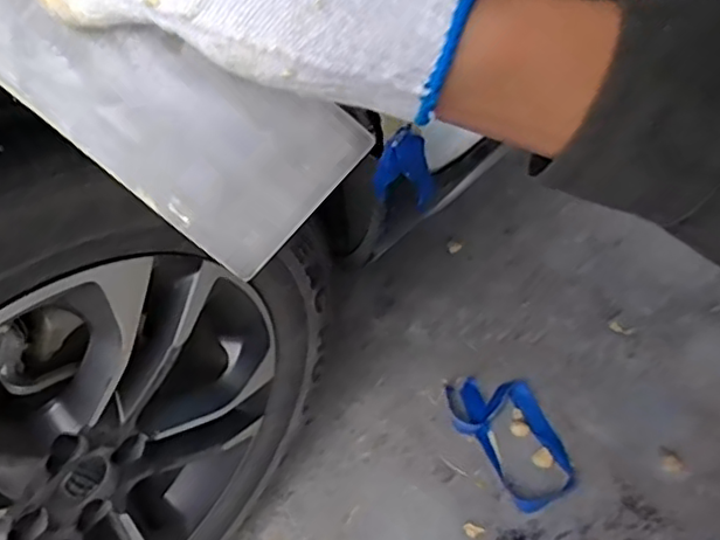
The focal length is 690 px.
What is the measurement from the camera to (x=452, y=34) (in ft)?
0.663

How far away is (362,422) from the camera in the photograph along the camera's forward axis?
37.02 inches

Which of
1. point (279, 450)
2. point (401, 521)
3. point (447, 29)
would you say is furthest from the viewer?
point (401, 521)

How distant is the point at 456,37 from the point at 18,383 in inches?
16.89

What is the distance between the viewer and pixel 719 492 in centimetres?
85.9

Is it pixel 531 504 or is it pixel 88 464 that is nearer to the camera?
pixel 88 464

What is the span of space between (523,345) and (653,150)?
2.564 ft

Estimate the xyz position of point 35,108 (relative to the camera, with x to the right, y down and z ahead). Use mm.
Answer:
(-118, -59, 237)

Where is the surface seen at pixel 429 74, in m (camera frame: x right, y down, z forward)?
(0.019, -0.057, 0.208)

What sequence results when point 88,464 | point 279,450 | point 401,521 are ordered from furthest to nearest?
point 401,521, point 279,450, point 88,464

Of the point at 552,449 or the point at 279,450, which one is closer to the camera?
the point at 279,450

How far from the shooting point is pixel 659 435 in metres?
0.908

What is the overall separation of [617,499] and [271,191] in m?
0.745

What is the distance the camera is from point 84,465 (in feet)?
1.758

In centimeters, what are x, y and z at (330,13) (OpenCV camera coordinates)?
(-0.9, -7.1, 19.3)

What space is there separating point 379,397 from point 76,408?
0.536 metres

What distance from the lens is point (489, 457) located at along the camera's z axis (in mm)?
885

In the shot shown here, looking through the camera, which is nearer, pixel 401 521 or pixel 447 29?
pixel 447 29

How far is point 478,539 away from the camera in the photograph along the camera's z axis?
818 mm

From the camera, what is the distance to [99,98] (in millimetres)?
234

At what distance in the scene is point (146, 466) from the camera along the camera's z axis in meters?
0.600

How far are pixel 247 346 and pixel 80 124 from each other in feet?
1.359

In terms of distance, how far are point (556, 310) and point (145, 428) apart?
2.144ft
